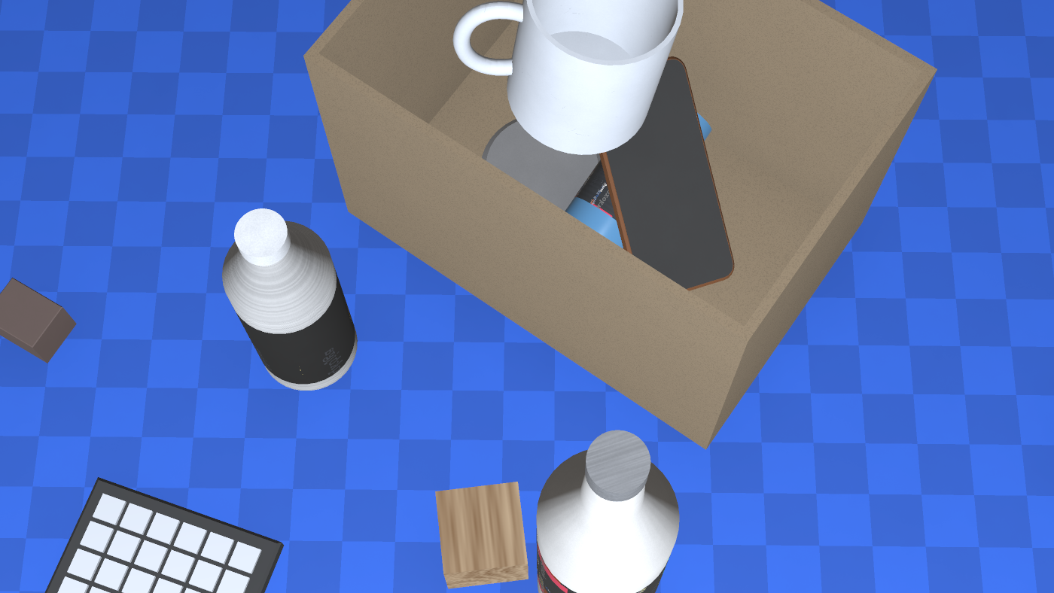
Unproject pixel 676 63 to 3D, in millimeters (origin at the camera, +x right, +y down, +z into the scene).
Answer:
(94, -146, 968)

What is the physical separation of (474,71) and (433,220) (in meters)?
0.18

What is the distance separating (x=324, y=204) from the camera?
3.573 feet

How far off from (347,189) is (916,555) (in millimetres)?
446

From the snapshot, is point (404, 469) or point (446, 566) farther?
point (404, 469)

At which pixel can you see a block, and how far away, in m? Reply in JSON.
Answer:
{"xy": [33, 320], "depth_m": 1.023}

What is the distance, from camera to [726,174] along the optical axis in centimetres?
109.1

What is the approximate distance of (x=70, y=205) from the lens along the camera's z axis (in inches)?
42.92

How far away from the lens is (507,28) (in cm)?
113.5

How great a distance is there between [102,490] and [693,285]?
1.329ft

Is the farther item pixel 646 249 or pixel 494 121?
pixel 494 121

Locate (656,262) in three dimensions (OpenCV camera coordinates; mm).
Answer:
(81, -21, 963)

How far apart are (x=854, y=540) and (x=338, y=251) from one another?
1.312ft

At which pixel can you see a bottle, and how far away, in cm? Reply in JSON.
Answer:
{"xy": [606, 521], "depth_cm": 76.0}

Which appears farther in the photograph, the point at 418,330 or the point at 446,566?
the point at 418,330

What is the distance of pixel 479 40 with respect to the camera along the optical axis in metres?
1.10

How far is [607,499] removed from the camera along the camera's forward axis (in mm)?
721

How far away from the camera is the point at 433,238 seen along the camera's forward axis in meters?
1.01

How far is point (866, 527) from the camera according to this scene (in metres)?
1.00
